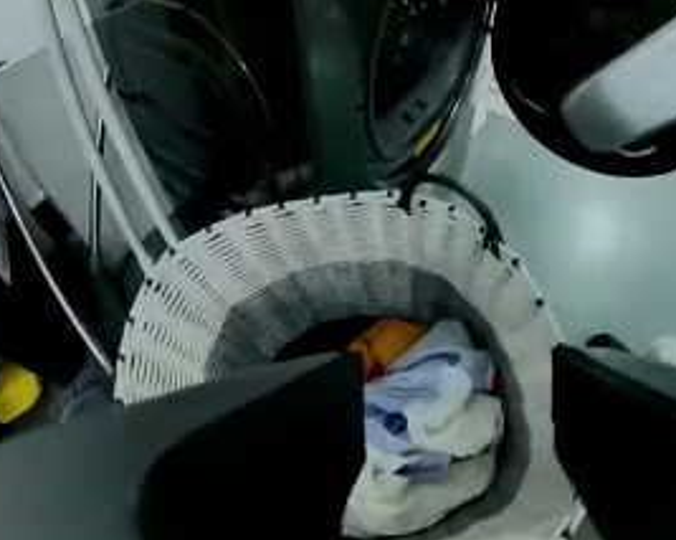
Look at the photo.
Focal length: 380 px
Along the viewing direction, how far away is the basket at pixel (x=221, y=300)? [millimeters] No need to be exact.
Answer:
503
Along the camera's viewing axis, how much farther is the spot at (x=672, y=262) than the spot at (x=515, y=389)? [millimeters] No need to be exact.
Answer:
309
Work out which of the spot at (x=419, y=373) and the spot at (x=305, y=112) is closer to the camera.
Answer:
spot at (x=305, y=112)
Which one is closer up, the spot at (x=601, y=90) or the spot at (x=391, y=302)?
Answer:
spot at (x=601, y=90)
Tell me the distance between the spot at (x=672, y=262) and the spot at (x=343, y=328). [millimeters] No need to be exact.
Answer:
834
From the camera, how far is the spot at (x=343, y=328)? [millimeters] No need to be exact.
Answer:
652
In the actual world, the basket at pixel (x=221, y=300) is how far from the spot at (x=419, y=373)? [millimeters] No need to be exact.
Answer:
256
